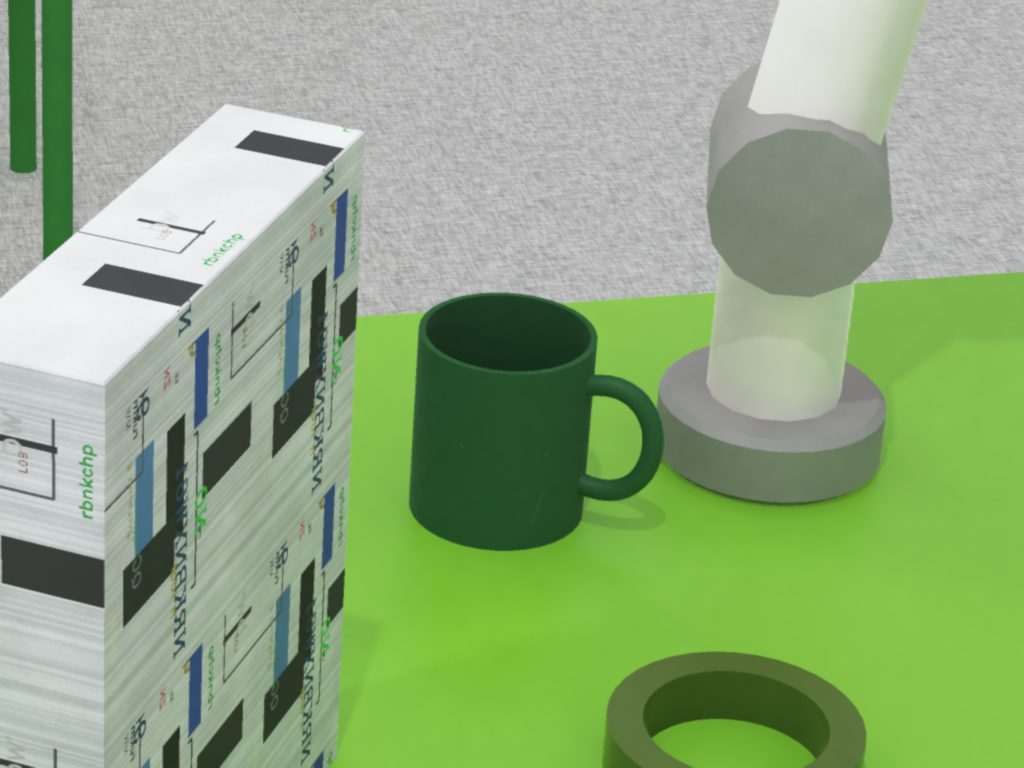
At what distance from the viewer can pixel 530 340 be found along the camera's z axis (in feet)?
4.741

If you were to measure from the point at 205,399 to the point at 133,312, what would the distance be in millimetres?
54

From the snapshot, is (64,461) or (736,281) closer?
(64,461)

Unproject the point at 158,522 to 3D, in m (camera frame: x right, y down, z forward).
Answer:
(-0.115, 0.045, 1.014)

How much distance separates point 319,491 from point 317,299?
0.281 feet

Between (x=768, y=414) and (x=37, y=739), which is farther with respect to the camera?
(x=768, y=414)

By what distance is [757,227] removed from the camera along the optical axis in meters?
1.403

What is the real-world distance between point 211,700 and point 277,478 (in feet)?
0.272

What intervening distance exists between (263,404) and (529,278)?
81.01 inches

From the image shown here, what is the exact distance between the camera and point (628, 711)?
4.129ft

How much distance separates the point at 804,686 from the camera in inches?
50.52

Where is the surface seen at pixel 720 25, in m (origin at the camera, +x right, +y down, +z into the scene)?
(0.255, -0.438, 3.795)

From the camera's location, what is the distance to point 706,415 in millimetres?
1463

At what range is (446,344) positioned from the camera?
1435 millimetres

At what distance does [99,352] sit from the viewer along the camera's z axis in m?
0.964

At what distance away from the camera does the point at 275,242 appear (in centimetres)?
106.4

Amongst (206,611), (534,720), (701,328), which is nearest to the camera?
(206,611)
